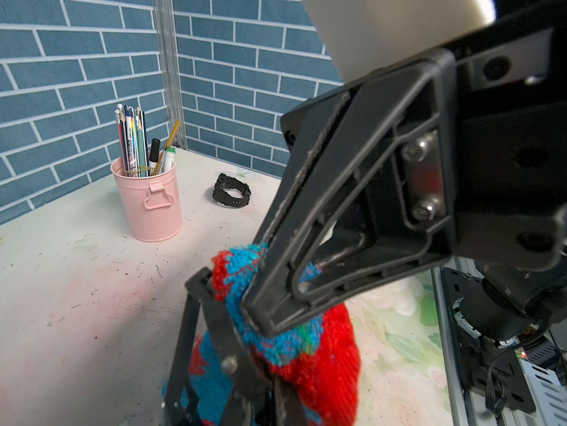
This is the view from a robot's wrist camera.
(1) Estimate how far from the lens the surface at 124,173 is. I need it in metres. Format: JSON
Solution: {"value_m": 0.369}
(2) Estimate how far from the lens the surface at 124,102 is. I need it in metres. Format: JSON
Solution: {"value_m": 0.563}
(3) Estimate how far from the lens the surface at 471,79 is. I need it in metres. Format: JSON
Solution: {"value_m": 0.079}
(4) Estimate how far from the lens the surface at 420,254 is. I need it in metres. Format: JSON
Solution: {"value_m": 0.090}
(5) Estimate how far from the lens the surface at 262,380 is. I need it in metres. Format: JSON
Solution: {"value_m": 0.072}
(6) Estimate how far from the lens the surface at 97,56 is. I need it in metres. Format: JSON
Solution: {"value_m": 0.482}
